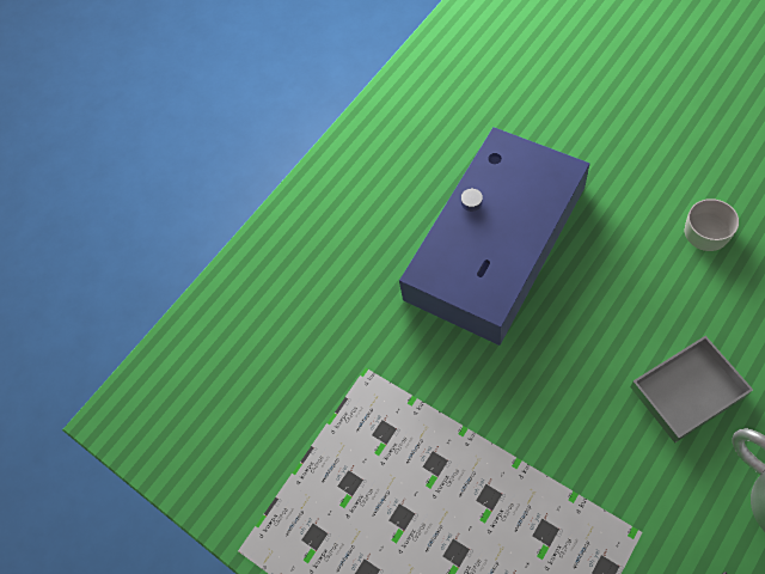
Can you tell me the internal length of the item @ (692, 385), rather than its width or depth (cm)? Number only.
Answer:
8.1
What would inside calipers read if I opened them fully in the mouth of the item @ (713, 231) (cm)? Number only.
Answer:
4.6
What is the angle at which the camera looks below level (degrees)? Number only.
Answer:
62
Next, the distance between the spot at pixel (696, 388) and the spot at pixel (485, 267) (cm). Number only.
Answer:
22.9
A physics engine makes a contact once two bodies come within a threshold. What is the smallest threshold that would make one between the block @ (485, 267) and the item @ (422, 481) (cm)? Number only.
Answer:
8.3
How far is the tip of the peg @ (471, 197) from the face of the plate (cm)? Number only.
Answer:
1.0
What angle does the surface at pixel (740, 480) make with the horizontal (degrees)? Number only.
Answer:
0
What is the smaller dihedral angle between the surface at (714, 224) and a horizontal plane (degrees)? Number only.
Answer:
0
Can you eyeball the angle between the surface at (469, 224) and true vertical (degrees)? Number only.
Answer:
90
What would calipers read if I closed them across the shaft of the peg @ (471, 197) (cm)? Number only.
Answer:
2.1
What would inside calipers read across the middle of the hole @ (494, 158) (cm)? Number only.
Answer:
1.4
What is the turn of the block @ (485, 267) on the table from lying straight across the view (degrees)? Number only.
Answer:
60
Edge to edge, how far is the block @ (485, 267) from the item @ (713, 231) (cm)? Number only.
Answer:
10.9
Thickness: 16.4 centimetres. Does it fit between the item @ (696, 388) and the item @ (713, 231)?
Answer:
nope
